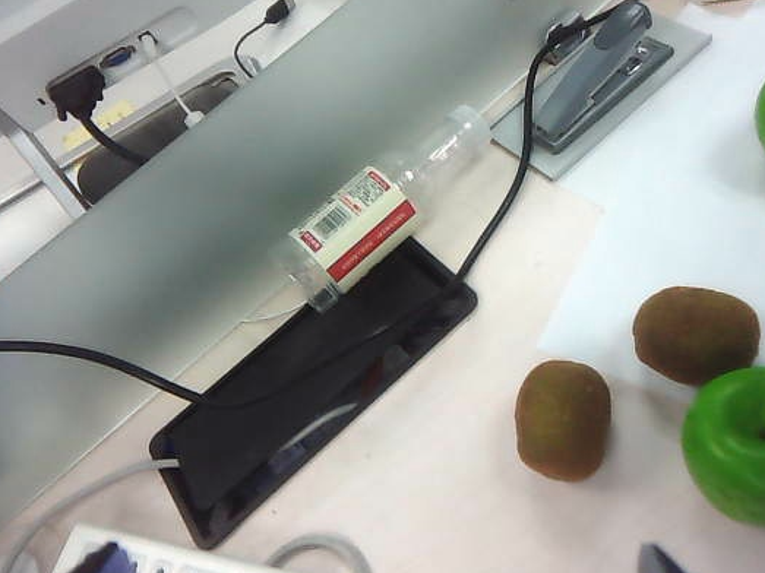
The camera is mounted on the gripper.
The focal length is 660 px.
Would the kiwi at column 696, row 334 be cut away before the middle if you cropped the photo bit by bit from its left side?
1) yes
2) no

2

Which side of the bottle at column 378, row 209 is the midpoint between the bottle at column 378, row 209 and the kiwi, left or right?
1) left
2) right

2

